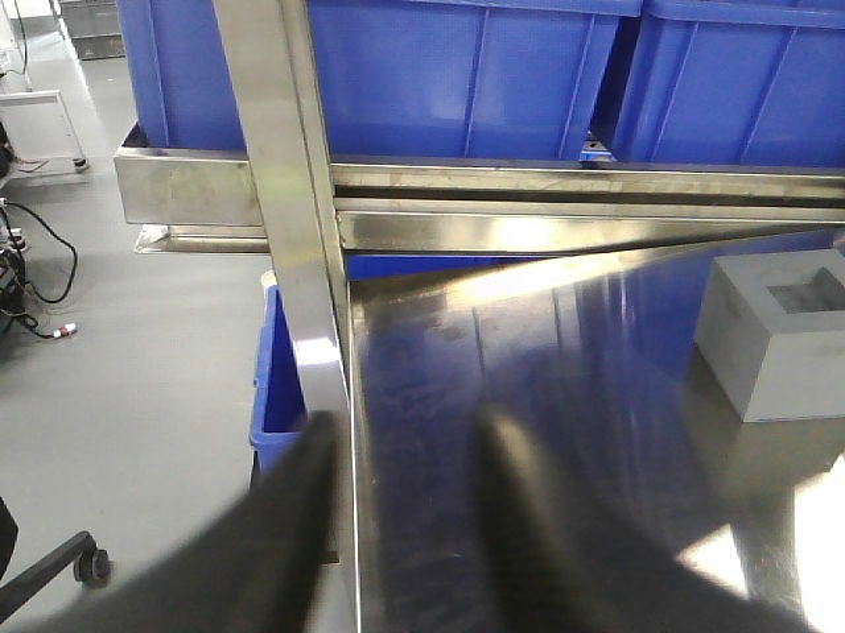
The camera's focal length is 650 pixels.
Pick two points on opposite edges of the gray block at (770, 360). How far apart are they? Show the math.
True size ≈ 11.9 cm
Opposite edges: (770, 253), (770, 420)
Size in pixels = 420 - 253 = 167 px
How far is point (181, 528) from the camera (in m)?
1.327
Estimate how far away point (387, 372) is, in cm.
51.2
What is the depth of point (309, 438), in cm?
10.2
